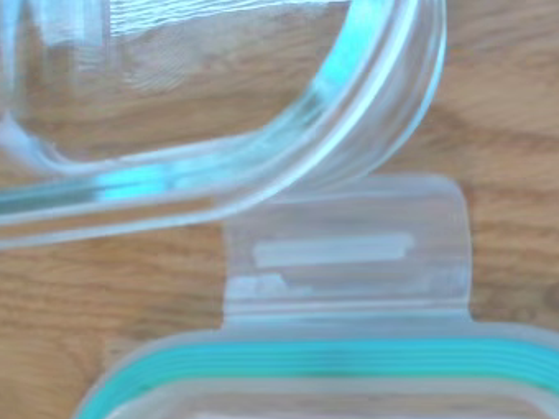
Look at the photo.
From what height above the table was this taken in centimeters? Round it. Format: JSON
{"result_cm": 17}
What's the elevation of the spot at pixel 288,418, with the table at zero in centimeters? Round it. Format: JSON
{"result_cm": 0}
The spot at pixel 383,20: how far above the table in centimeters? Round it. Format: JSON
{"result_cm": 5}
